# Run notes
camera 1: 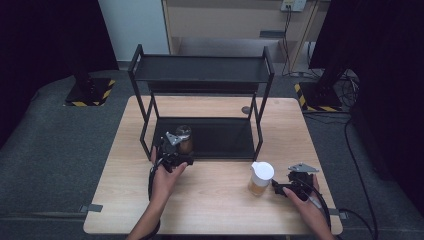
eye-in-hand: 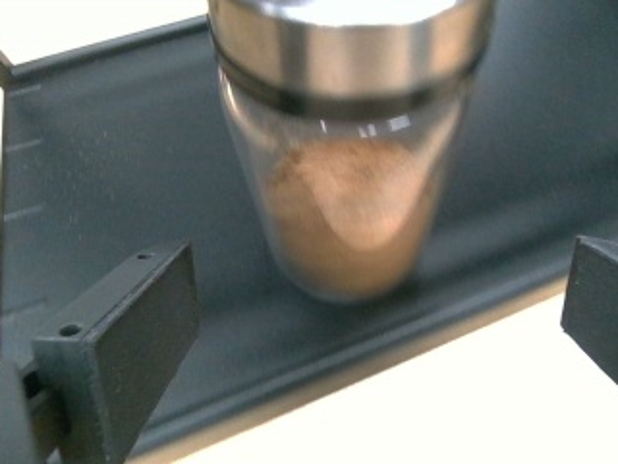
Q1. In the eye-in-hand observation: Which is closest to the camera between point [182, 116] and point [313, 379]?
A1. Between point [182, 116] and point [313, 379], the one closer to the camera is point [313, 379].

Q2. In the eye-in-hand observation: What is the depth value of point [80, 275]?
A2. Seen from the camera, point [80, 275] lies at a depth of 0.168 metres.

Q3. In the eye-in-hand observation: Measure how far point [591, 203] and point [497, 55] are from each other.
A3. The actual distance between point [591, 203] and point [497, 55] is close to 0.090 metres.

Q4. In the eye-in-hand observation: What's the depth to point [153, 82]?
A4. The camera's distance to point [153, 82] comes out to 0.218 metres.

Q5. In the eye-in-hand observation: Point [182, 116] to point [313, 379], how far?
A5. A straight line from point [182, 116] to point [313, 379] would be 0.139 metres long.

